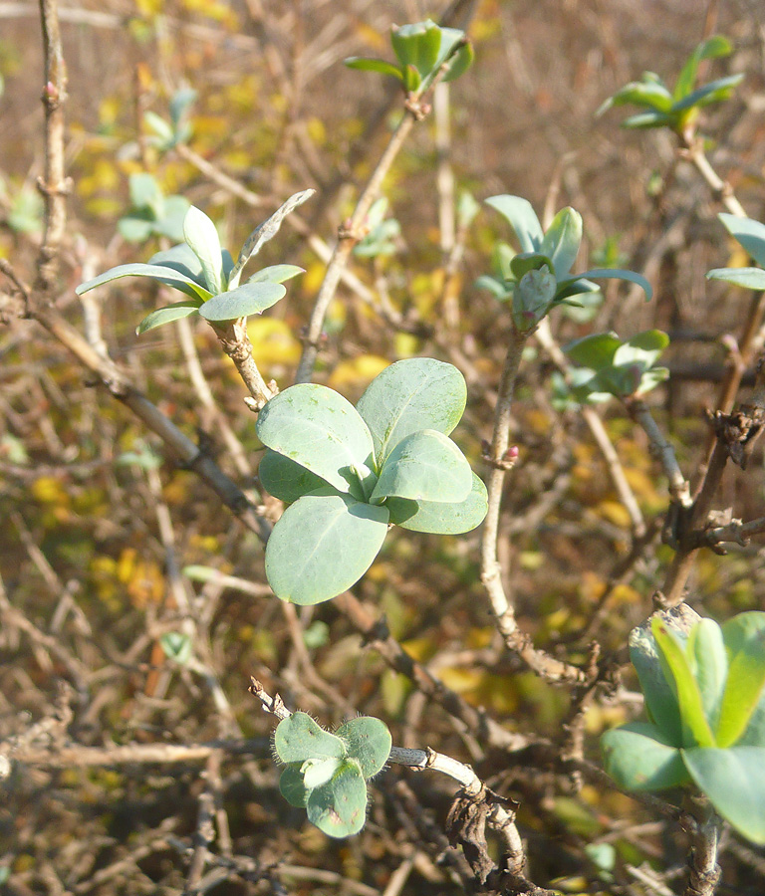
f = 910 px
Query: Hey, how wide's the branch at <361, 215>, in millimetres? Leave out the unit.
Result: 3
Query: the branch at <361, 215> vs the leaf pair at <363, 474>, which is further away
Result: branch
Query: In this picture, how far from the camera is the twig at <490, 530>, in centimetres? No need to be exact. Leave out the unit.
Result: 20
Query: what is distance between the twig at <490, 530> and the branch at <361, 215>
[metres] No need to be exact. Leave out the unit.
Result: 0.08
